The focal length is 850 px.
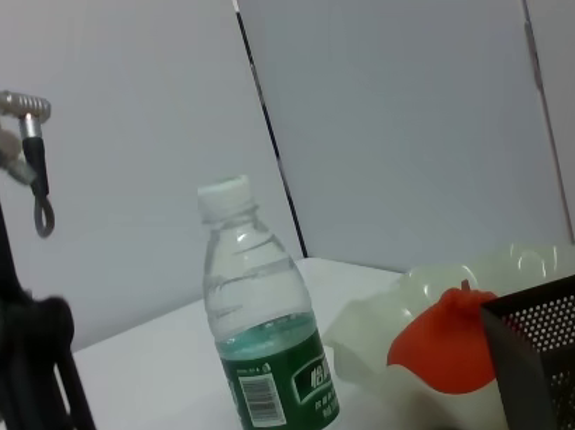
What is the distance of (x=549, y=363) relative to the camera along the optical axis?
1.031 ft

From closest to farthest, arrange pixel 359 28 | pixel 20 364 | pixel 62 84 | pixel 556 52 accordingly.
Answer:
1. pixel 20 364
2. pixel 556 52
3. pixel 359 28
4. pixel 62 84

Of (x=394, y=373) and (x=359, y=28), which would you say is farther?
(x=359, y=28)

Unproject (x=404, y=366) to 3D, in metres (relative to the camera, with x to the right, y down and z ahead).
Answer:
(0.066, 0.085, 0.476)

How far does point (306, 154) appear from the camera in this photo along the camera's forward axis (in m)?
0.910

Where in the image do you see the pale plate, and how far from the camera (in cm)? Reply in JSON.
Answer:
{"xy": [379, 328], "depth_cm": 59.2}

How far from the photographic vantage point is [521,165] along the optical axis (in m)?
0.642

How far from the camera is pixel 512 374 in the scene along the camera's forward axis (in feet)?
1.170

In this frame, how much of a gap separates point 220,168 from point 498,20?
404 millimetres

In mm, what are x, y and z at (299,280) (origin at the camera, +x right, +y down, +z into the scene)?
(7, 38, 485)

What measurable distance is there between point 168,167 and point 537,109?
0.431 m

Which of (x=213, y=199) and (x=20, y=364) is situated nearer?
(x=20, y=364)

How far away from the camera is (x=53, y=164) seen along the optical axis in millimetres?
862

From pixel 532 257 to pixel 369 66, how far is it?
0.248 metres

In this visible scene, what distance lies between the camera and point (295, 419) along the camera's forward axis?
47.8cm

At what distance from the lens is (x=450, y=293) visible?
50.4 centimetres

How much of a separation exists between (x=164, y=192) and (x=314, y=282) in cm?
18.9

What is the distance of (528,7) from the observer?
0.587 meters
